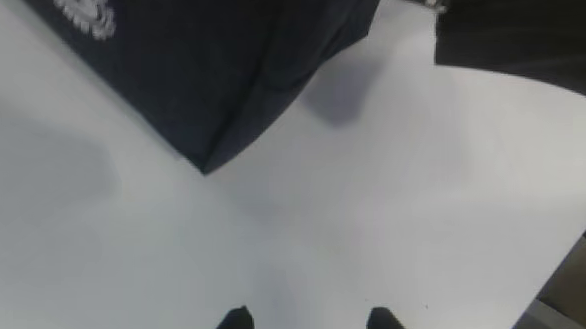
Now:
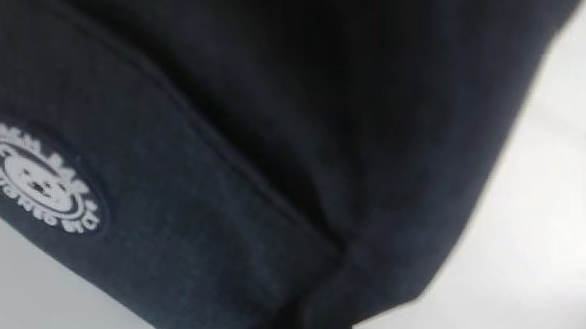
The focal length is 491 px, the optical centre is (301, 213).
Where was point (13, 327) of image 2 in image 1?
[64, 137]
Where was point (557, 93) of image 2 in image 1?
out of view
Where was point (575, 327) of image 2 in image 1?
[497, 166]
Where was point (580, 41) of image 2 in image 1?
out of view
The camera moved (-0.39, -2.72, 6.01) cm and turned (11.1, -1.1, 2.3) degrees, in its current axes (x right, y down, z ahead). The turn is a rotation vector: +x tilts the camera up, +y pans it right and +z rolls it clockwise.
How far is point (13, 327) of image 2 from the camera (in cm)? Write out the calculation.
In image 1: (64, 137)
Lens distortion: small
Corrected for the turn = (64, 137) rotated by (-11.1, 1.1, -2.3) degrees = (77, 242)
Shift in y = 242 − 327 = -85 px
Pixels from centre = 242 − 213 = 29 px
Depth = (focal length × move down − pixels from centre × move ahead) ÷ shift = (491 × (-2.72) − 29 × 6.01) ÷ (-85) = (-1335.52 − 174.29) ÷ (-85) = -1509.81 ÷ (-85) = 17.8 cm
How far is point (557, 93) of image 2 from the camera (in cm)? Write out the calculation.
In image 1: out of view, so can't triangulate
Depth by eye ≈ 23.9 cm
